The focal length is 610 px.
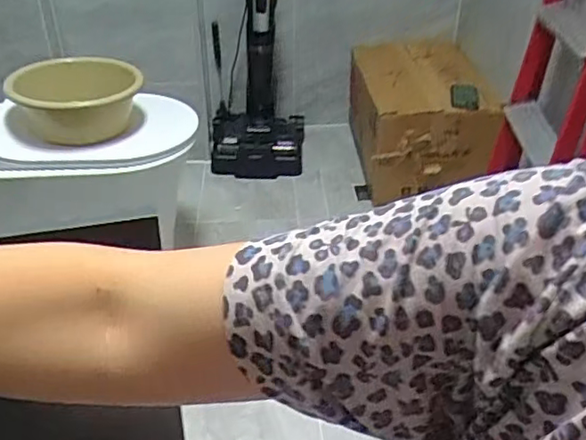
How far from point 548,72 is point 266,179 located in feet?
2.880

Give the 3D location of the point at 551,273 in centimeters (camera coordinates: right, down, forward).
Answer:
(9.6, 2.0, 22.6)

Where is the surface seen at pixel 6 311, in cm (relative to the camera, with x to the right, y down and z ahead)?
(-14.8, 4.7, 31.2)

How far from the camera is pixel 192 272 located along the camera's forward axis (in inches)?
12.52

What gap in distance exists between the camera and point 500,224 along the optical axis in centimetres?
24.1

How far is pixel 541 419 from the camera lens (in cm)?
22.8

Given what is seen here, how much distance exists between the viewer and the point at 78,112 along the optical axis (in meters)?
1.188

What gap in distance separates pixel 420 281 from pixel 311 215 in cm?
160.5

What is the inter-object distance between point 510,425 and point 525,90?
121.7cm

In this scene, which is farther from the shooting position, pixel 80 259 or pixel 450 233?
pixel 80 259

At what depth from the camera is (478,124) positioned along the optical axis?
1.596 meters

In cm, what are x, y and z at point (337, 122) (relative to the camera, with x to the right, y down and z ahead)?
(16.0, -35.3, 219.1)

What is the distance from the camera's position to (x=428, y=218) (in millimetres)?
261

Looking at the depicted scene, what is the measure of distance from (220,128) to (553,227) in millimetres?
1911

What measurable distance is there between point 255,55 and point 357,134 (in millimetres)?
436

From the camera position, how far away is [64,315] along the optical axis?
0.315m

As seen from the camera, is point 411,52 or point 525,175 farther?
point 411,52

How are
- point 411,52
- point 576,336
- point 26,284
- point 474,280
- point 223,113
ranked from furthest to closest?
point 223,113, point 411,52, point 26,284, point 474,280, point 576,336

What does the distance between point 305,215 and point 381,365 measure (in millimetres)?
1590

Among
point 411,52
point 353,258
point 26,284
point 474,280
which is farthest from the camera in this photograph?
point 411,52

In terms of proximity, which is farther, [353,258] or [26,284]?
[26,284]

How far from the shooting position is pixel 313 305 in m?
0.266

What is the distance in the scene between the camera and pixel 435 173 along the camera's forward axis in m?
1.689
